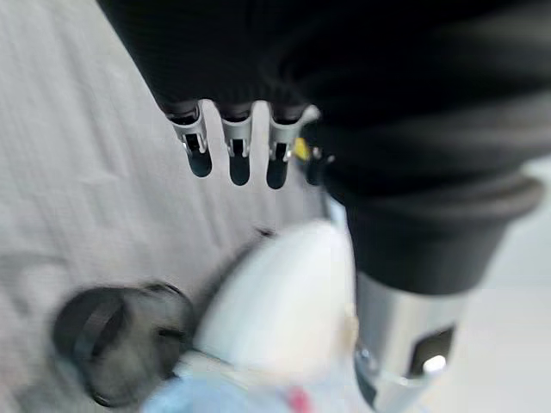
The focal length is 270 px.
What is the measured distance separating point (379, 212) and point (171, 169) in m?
0.781

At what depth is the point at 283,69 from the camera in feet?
0.217

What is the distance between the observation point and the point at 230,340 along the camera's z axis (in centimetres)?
60.3

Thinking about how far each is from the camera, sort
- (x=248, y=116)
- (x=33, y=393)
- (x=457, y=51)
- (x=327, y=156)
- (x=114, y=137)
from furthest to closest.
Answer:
(x=114, y=137), (x=33, y=393), (x=248, y=116), (x=327, y=156), (x=457, y=51)

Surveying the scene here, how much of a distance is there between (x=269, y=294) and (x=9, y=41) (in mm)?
722

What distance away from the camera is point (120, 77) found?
2.149ft

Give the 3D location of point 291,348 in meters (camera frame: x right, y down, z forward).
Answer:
(0.022, 0.263, 0.561)

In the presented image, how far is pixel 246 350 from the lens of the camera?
58.1cm

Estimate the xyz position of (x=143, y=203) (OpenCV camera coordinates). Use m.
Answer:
(-0.350, -0.048, 0.685)

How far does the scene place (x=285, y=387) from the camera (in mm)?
521

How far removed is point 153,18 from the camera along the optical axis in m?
0.060

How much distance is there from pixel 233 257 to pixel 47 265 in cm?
50.3

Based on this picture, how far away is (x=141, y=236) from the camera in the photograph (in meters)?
0.679

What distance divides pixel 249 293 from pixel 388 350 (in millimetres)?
622

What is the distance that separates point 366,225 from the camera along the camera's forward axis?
6.5 cm

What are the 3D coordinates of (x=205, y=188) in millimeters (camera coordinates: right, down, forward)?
(-239, -105, 846)

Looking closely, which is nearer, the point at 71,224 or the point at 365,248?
the point at 365,248

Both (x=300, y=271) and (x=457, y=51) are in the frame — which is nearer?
(x=457, y=51)

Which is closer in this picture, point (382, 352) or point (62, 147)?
point (382, 352)

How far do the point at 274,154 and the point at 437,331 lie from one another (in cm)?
12.3

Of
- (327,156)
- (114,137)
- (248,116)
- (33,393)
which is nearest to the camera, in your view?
(327,156)

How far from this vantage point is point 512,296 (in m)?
1.271

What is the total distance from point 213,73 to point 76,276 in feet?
2.152
